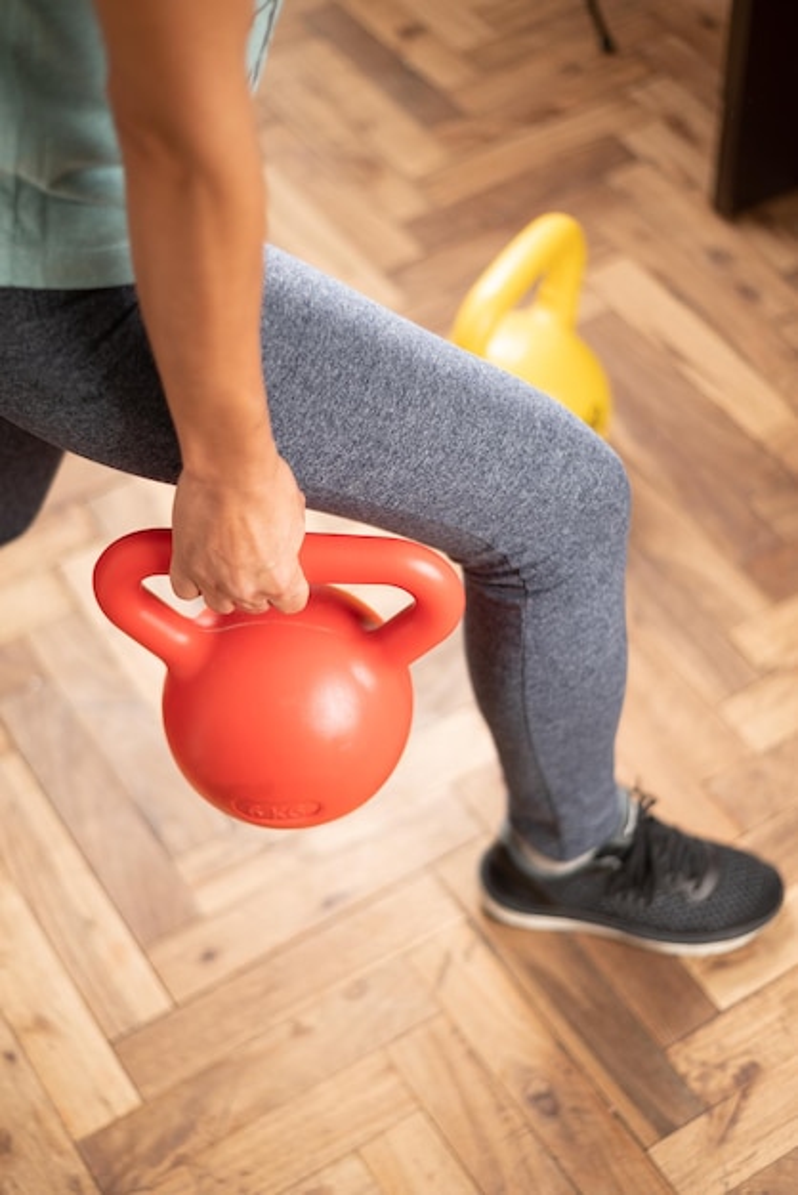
- width of the black sneaker at (640, 890) in scene: 11 centimeters
- width of the red kettlebell at (289, 674) in scene: 19 centimeters
- longest extent of the black sneaker at (640, 890): 23 centimeters
